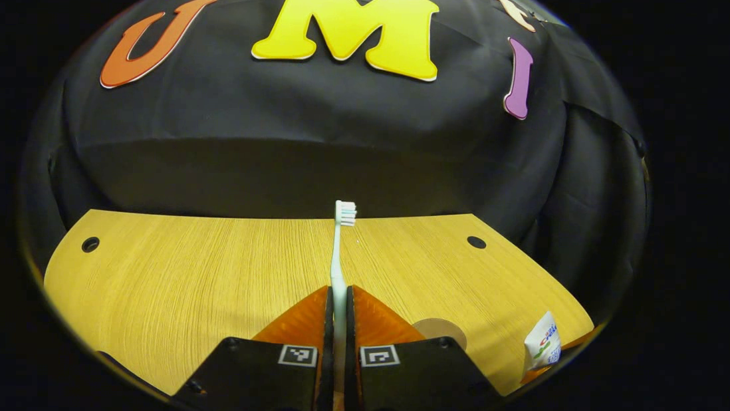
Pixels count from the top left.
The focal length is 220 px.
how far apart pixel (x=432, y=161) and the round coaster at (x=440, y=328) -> It comes to 385 millimeters.
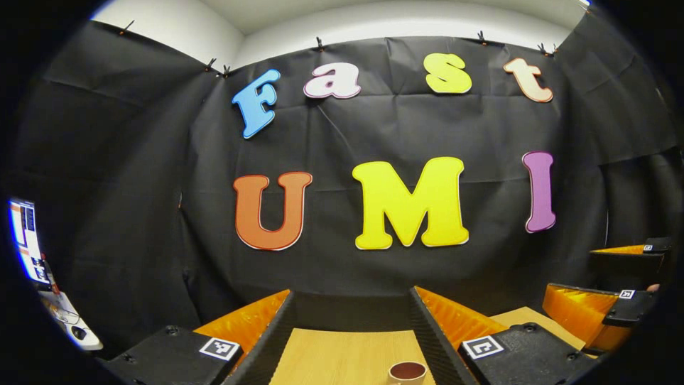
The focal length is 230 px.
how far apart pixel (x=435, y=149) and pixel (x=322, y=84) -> It comes to 492 millimeters.
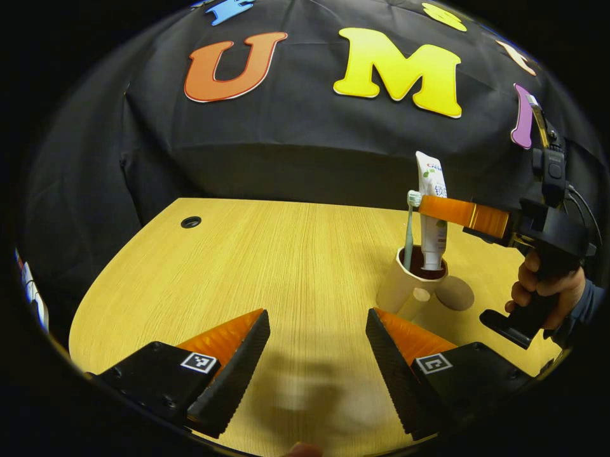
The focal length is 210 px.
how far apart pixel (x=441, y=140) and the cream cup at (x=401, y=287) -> It comes to 476 millimeters.
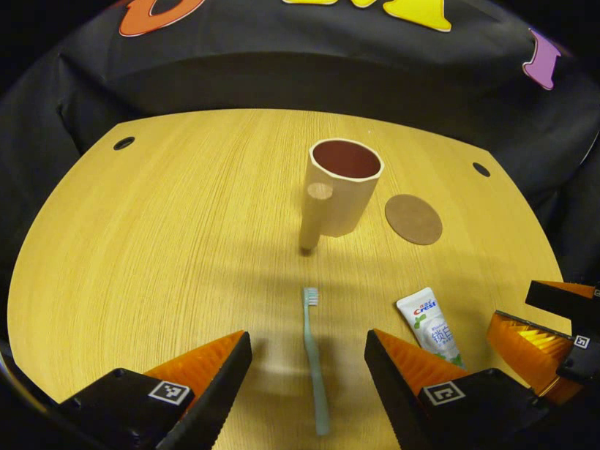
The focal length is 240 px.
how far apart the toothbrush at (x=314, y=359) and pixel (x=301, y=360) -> It comes to 11 millimeters.
